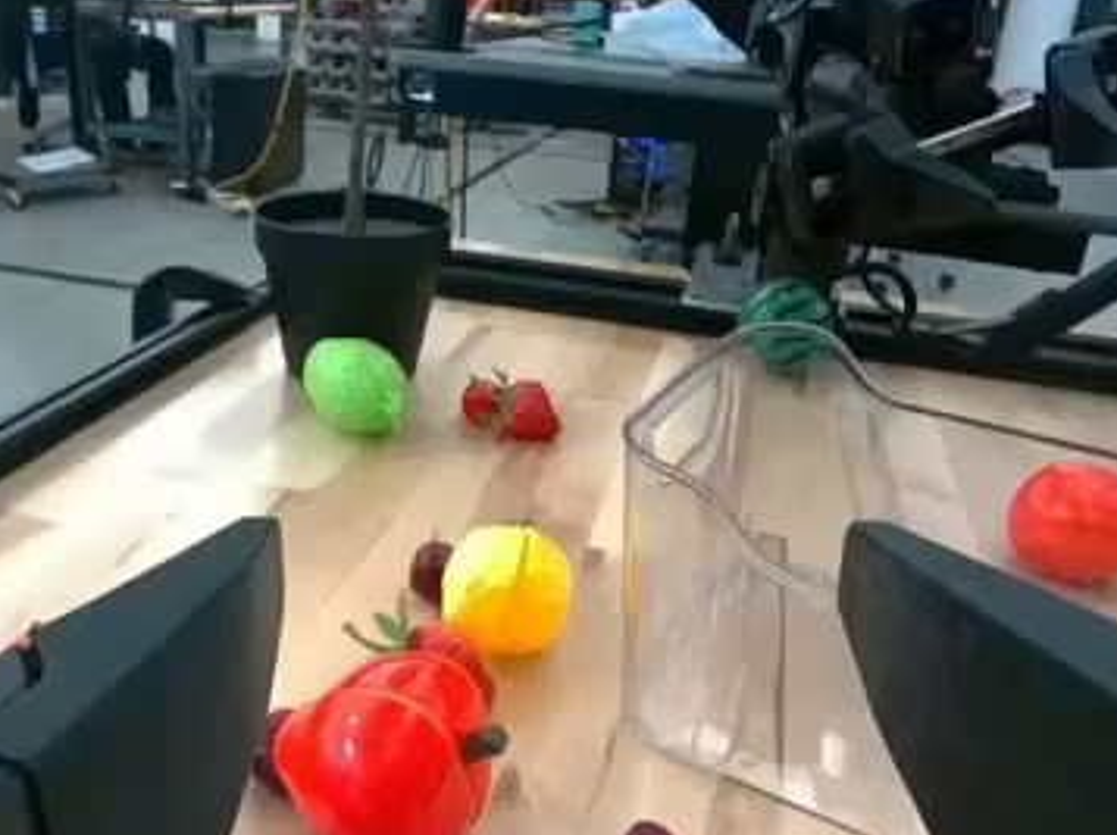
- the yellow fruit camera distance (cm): 37.6
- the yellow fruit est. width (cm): 4.8
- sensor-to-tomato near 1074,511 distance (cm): 45.9
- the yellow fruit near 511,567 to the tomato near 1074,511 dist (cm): 27.3
